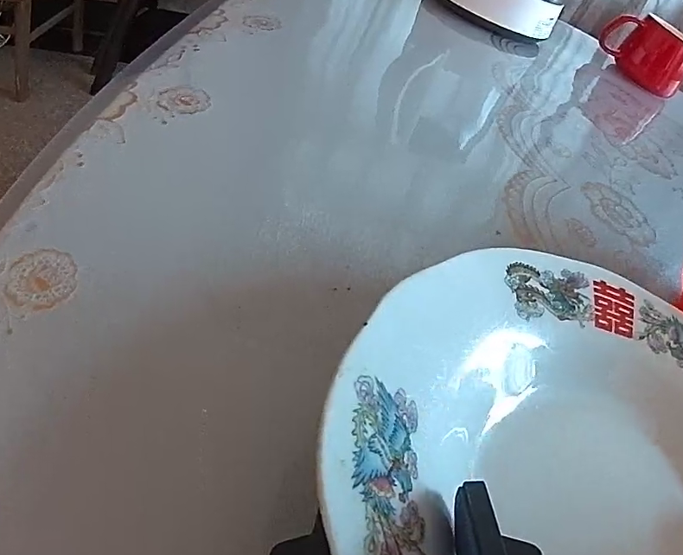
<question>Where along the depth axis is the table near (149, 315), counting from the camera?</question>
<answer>15.8 centimeters</answer>
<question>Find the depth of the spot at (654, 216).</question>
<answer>31.2 centimeters</answer>
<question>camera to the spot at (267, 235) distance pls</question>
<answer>19.4 centimeters</answer>
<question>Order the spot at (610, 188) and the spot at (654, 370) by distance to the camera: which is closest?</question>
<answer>the spot at (654, 370)</answer>
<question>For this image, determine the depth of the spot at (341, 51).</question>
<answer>32.1 centimeters</answer>
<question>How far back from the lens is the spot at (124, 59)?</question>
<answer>164.8 centimeters</answer>
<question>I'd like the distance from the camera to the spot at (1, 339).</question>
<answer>13.8 centimeters</answer>
